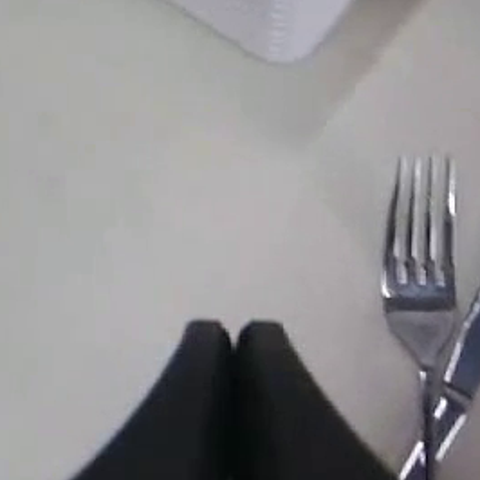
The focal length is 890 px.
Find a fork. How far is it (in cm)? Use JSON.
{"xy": [417, 284], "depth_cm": 32.4}
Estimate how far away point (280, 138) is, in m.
0.342
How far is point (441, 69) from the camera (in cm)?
34.7
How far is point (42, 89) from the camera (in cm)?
35.2
